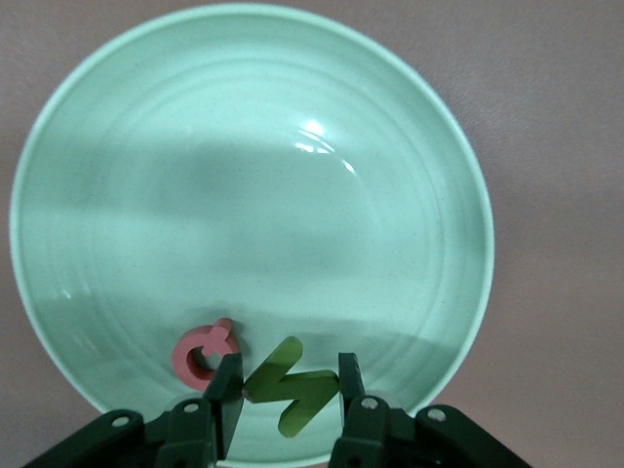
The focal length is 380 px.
What's the depth to the green plate seen at [254, 146], in cm? 16.4
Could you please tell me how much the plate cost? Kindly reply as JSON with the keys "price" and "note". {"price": null, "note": "The price of the plate can't be told from the photo."}
Is the spot at pixel [129, 416] at less than 30 centimeters from the camera? yes
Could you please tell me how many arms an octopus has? Eight arms
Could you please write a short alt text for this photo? A black gripper with a green zigzag-shaped piece between its jaws, above a pale green plate beside a pinkish-red curved piece.
Depth to the green zigzag letter seen at [292, 391], please. Measure in cm. 14.5
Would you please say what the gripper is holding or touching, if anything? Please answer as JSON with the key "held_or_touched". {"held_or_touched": "a green zigzag-shaped piece that looks like a letter N or Z"}
